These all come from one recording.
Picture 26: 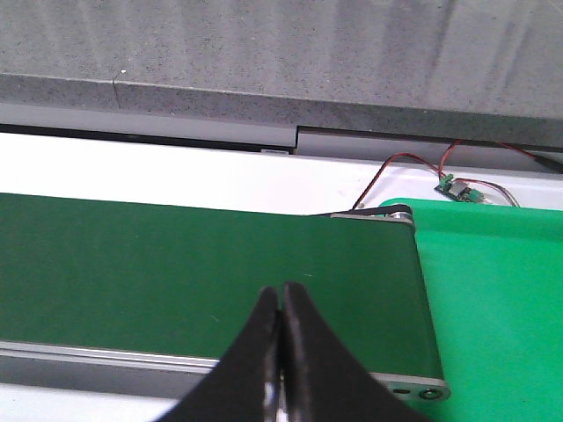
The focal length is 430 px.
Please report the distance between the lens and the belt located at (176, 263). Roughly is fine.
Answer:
0.36 metres
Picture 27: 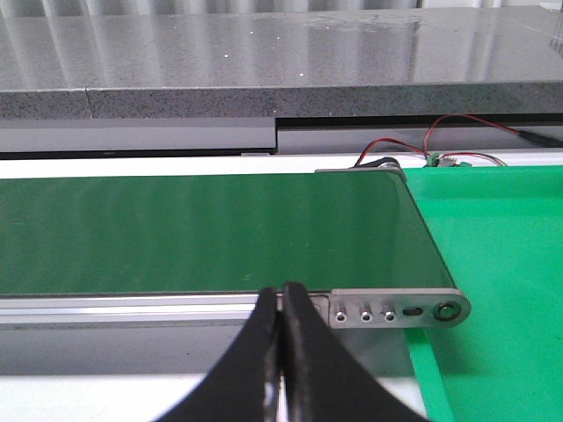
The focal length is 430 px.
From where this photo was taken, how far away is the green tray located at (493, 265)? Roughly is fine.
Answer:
0.37 metres
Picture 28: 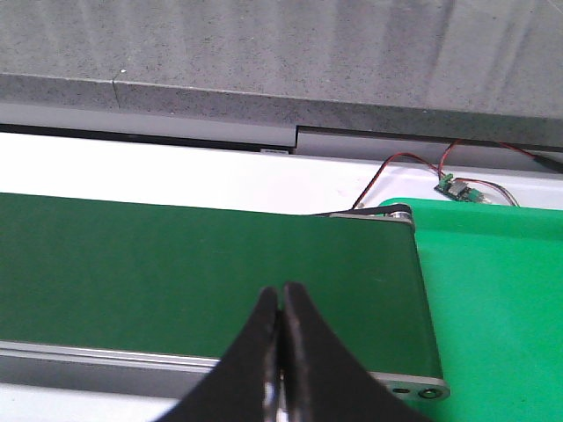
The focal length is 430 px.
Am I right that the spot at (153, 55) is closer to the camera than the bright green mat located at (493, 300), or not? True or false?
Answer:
false
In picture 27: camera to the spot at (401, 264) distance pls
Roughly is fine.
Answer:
0.28 metres
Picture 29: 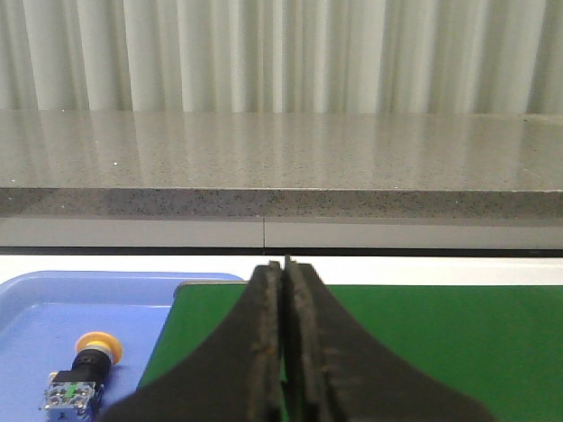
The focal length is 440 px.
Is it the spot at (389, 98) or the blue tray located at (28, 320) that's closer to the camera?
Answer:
the blue tray located at (28, 320)
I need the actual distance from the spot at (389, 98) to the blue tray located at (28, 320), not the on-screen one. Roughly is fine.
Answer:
0.90 metres
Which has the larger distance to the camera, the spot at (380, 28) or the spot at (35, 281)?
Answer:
the spot at (380, 28)
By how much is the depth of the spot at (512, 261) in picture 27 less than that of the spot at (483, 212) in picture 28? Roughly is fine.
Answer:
0.10 metres
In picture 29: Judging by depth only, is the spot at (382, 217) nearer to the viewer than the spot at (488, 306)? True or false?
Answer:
false
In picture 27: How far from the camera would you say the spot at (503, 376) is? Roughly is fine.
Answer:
0.28 metres
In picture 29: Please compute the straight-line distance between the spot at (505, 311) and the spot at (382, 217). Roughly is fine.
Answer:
0.24 metres
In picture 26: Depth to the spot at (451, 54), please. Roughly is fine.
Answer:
0.63 metres
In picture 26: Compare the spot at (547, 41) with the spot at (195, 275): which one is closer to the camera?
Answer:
the spot at (195, 275)
